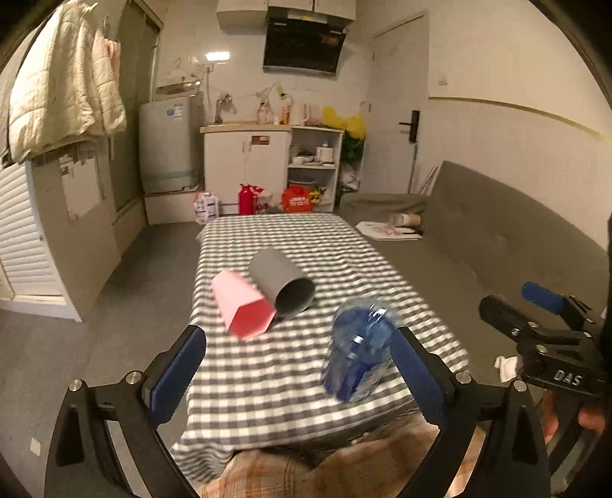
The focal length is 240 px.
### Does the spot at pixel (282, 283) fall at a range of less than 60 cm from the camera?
Yep.

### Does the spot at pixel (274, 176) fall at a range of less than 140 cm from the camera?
Nope.

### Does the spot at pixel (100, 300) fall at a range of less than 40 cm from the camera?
Nope.

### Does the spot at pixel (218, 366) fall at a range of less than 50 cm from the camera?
Yep.

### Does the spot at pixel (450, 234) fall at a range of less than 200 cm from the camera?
Yep.

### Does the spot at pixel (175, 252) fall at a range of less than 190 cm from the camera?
Yep.

